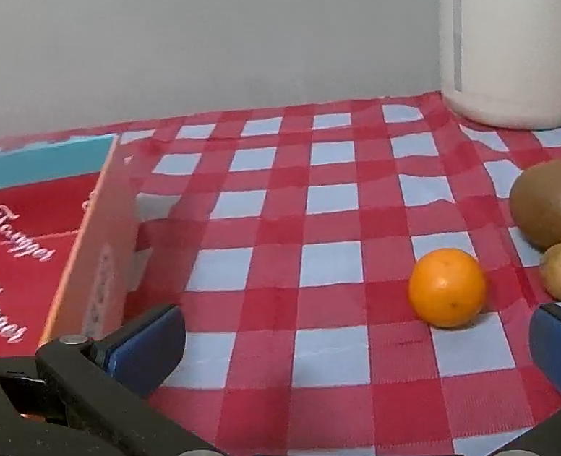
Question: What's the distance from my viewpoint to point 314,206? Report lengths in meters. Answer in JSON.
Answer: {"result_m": 0.31}

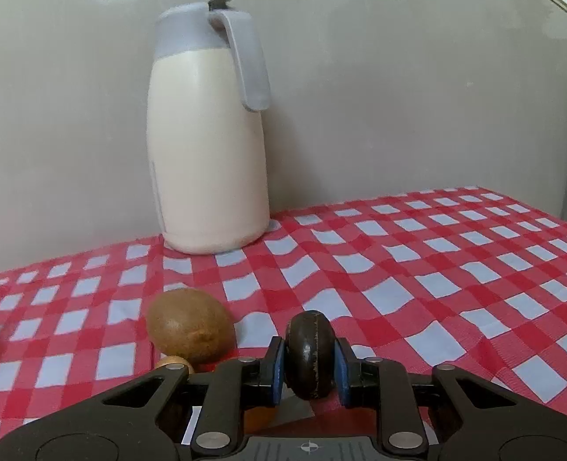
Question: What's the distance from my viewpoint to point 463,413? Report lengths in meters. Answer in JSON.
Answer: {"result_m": 0.06}

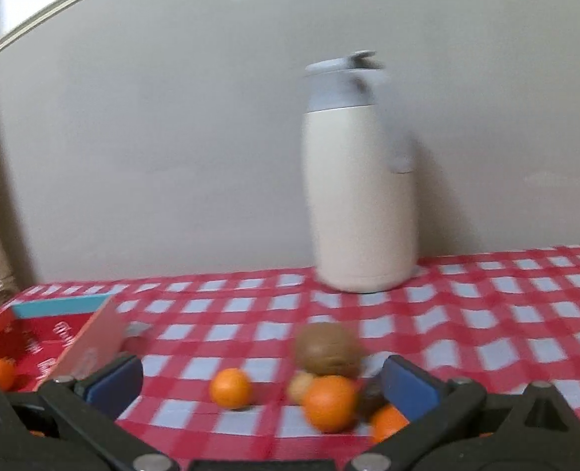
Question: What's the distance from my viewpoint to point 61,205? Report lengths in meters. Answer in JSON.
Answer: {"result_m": 0.60}

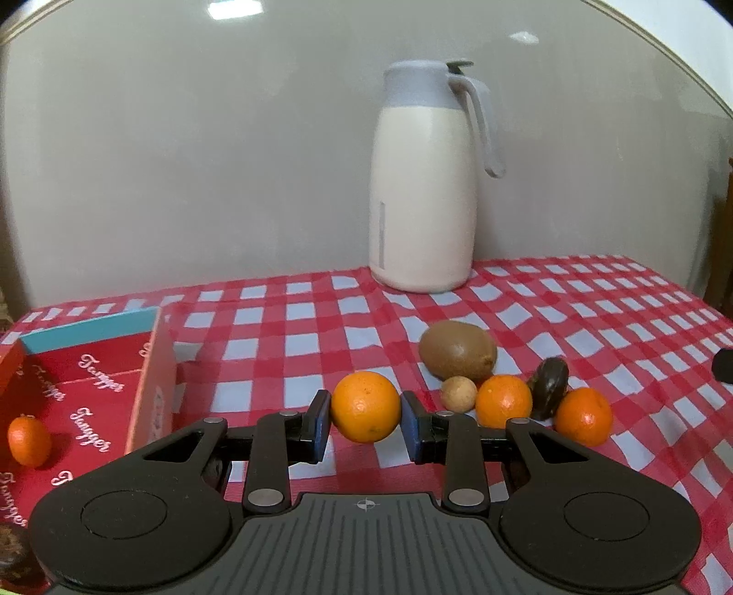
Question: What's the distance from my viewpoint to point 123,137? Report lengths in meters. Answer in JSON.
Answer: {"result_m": 0.33}

